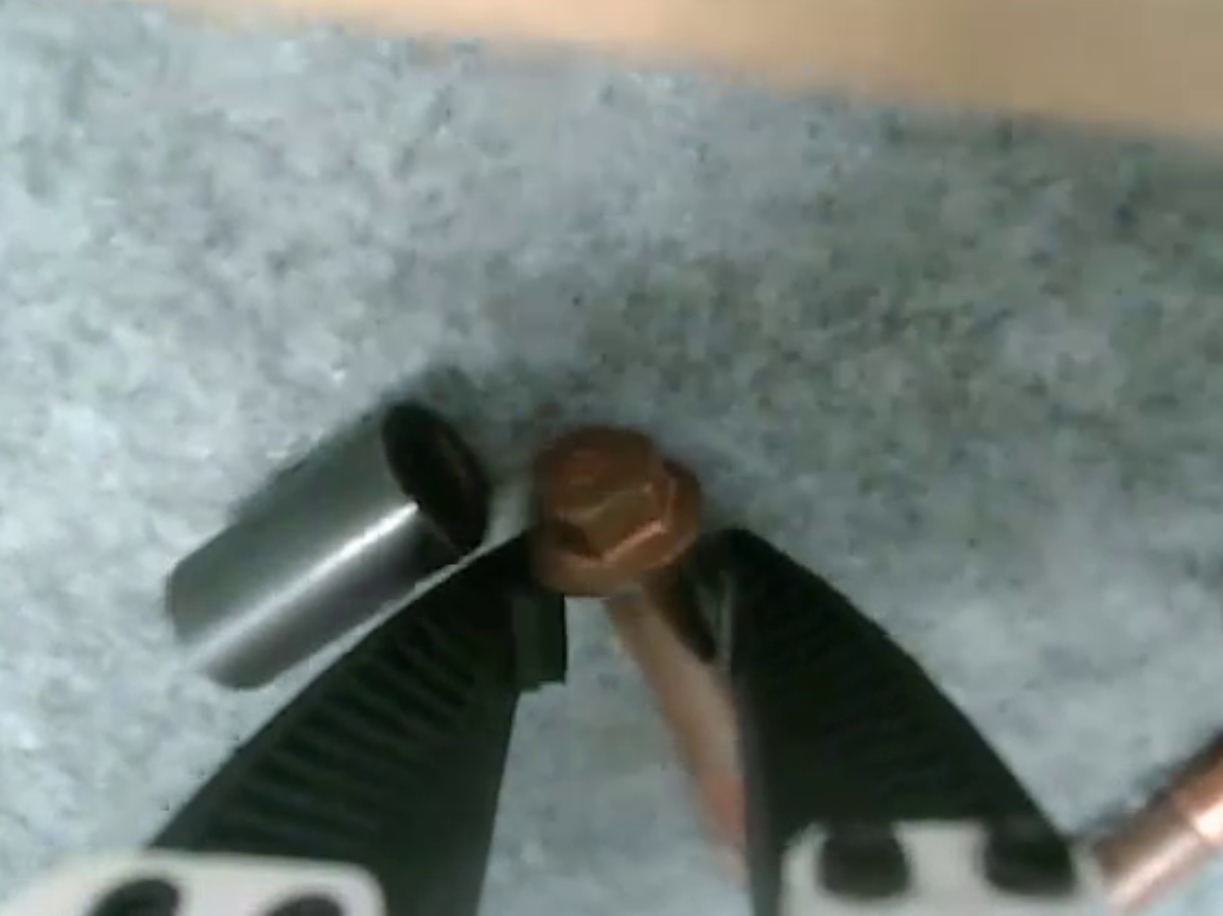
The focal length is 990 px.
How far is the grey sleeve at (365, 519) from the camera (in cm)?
10.2
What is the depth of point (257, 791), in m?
0.084
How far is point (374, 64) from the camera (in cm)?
9.6
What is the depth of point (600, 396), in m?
0.112
